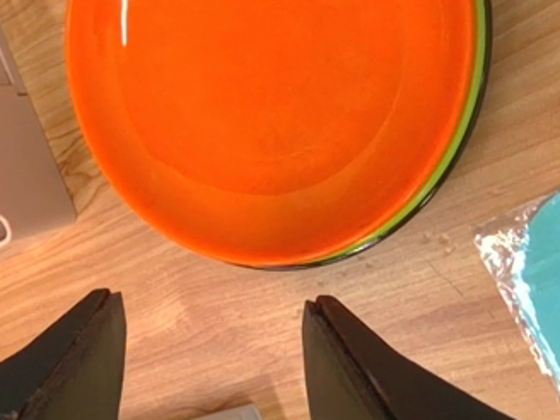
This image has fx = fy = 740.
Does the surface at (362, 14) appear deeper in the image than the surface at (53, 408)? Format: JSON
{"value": true}
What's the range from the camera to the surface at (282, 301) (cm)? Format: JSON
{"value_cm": 30}
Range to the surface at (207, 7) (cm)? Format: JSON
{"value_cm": 27}
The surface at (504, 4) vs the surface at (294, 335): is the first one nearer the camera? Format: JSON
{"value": true}
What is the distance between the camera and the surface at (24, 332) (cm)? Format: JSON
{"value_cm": 36}
